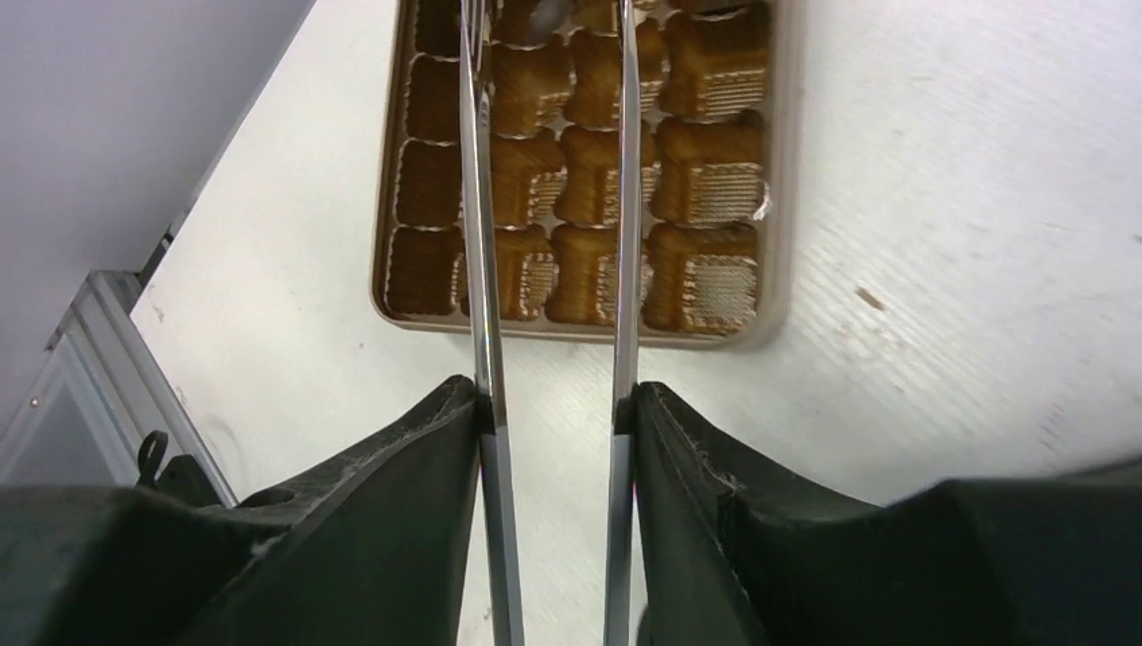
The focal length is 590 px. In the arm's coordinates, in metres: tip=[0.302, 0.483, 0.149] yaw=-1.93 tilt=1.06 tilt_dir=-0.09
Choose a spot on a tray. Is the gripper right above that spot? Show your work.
Tray: pixel (719, 57)
Spot straight below the gripper: (683, 395)
Error right in the image ≈ 0.030 m
Error up in the image ≈ 0.137 m
Image right, in the arm's axes = (cos(yaw), sin(yaw)) = (cos(-1.93), sin(-1.93)) = (-0.352, -0.936)
Image up, in the arm's axes = (-sin(yaw), cos(yaw)) = (0.936, -0.352)
Move = error right × image right + error up × image up = 0.030 × (-0.352, -0.936) + 0.137 × (0.936, -0.352) = (0.118, -0.076) m
New position = tip + move = (0.302, 0.483) + (0.118, -0.076) = (0.420, 0.407) m
Length of the move = √(0.118² + (-0.076)²) = 0.140 m
Lined up (within 0.02 m)? 0.140 ≥ 0.02, so no
